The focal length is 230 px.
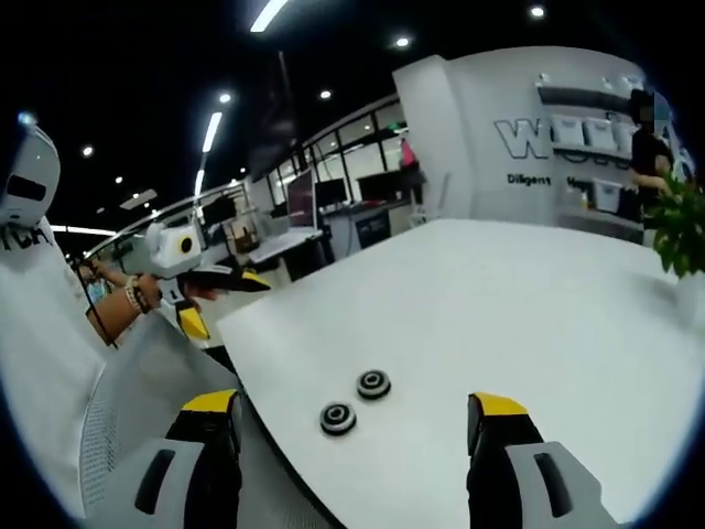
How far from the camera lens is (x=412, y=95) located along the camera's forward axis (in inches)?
77.10

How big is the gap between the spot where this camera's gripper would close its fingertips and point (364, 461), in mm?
144

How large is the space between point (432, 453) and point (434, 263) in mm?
534

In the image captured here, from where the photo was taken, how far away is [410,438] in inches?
8.12

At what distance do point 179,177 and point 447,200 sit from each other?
4813 mm

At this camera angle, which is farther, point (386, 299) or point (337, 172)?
point (337, 172)

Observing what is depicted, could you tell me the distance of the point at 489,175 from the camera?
1.97 meters

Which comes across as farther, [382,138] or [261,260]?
[382,138]

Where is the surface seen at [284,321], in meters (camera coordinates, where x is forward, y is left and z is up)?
(0.508, 0.161, -0.093)

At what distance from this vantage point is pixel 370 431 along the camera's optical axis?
226 mm

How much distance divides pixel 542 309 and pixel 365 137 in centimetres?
398.1

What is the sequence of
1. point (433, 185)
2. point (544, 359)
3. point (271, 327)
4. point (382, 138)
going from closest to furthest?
point (544, 359) → point (271, 327) → point (433, 185) → point (382, 138)

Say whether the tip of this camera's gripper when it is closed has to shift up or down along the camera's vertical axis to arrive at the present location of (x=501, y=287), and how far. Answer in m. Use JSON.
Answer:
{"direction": "up", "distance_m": 0.047}

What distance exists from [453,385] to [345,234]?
218.8 cm

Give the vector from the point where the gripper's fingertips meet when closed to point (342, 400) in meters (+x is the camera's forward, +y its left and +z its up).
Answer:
(0.153, 0.022, -0.097)

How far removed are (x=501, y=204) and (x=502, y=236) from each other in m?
0.44

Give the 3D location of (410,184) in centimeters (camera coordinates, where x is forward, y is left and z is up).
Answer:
(245.9, -62.9, 110.0)

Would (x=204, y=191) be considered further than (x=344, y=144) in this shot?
Yes

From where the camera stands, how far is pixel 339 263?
2.667 feet

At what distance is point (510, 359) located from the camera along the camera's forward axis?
0.26 metres

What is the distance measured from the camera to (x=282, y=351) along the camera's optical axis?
40.4cm

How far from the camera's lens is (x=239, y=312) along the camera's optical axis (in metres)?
0.60

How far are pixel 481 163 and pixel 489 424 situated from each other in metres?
2.59

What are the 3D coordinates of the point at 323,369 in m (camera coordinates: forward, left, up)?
(0.342, 0.050, -0.139)

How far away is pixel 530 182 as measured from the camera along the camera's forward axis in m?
1.77

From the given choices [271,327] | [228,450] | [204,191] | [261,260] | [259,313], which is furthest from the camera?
[204,191]

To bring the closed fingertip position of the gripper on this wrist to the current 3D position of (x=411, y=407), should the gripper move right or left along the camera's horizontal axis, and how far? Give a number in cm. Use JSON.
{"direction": "right", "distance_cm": 6.3}
